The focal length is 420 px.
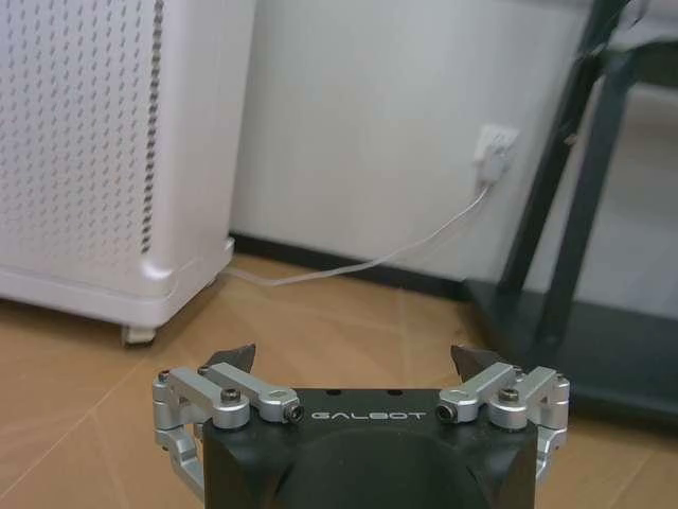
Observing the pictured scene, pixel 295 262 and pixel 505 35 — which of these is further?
pixel 295 262

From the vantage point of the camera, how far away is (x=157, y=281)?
56.2cm

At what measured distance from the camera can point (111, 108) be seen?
490mm

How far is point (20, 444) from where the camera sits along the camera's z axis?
0.43 meters

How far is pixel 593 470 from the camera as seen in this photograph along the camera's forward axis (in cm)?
56.6

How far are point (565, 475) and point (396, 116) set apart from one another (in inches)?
29.96

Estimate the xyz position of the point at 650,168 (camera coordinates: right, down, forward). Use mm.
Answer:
(725, -205, 934)

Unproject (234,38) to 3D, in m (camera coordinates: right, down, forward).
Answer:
(-0.150, -0.335, 0.627)

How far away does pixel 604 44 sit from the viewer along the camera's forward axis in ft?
2.43

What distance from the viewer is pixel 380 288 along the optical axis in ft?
3.46

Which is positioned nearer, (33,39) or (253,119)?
(33,39)

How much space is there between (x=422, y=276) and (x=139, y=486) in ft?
2.59

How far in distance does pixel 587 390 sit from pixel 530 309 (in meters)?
0.28

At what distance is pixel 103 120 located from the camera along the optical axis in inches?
19.49

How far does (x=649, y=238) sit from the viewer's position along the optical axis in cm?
97.9

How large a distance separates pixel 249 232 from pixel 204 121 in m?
0.51

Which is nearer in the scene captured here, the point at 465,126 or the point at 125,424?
the point at 125,424

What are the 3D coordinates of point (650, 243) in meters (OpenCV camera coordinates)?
(0.762, -0.035, 0.982)

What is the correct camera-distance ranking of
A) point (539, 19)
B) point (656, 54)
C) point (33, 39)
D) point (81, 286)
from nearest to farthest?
point (33, 39), point (81, 286), point (656, 54), point (539, 19)

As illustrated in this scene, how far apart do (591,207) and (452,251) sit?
38.2 cm

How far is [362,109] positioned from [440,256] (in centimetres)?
40.2

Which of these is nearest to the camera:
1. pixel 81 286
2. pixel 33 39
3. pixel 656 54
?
pixel 33 39

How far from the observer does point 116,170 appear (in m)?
0.51
